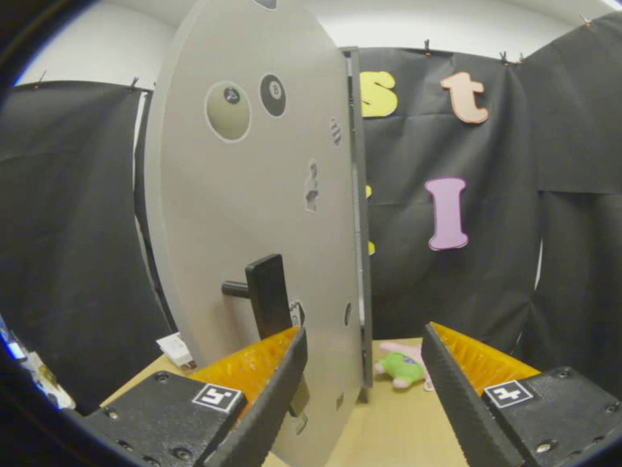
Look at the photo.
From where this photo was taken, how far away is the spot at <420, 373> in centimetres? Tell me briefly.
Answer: Around 60 cm.
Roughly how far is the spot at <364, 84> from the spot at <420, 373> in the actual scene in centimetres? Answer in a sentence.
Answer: I'd say 118 cm.
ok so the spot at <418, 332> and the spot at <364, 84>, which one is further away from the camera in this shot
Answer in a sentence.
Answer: The spot at <418, 332>, it's more distant.
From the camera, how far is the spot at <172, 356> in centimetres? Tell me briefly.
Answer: 66 cm, roughly.
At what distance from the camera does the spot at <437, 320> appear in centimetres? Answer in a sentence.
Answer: I'd estimate 96 cm.
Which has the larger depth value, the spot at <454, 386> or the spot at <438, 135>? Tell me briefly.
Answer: The spot at <438, 135>.
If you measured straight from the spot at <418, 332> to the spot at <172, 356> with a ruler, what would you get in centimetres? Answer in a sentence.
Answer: My estimate is 99 cm.
